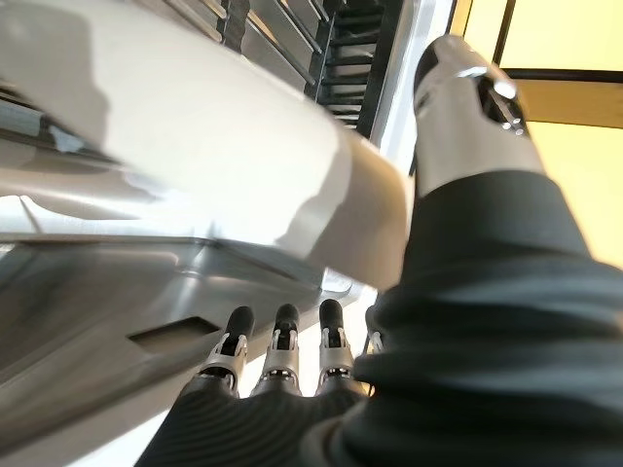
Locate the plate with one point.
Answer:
(196, 136)

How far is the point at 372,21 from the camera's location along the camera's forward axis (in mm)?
294

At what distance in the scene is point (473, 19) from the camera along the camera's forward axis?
1.152 feet
